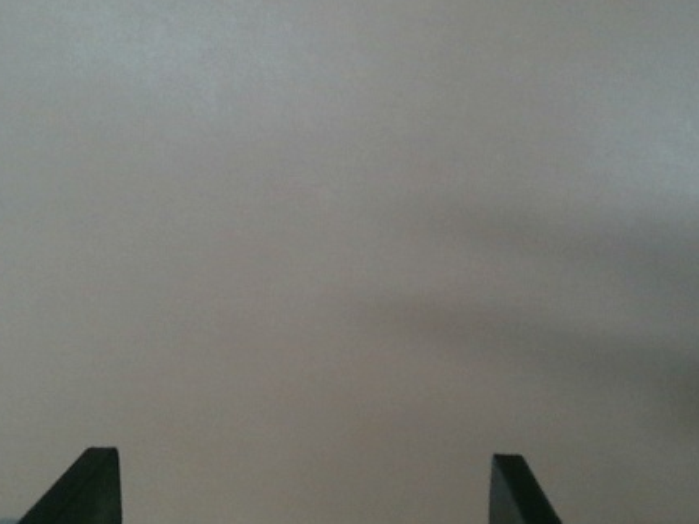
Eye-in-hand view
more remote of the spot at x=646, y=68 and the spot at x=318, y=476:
The spot at x=318, y=476.
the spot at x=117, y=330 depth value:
0.63 metres.
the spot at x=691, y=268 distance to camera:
0.61 metres.
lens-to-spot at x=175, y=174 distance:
0.60 metres.
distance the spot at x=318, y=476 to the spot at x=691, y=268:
0.43 metres.
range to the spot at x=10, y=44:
0.58 metres.
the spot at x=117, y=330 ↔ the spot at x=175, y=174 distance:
0.17 metres.
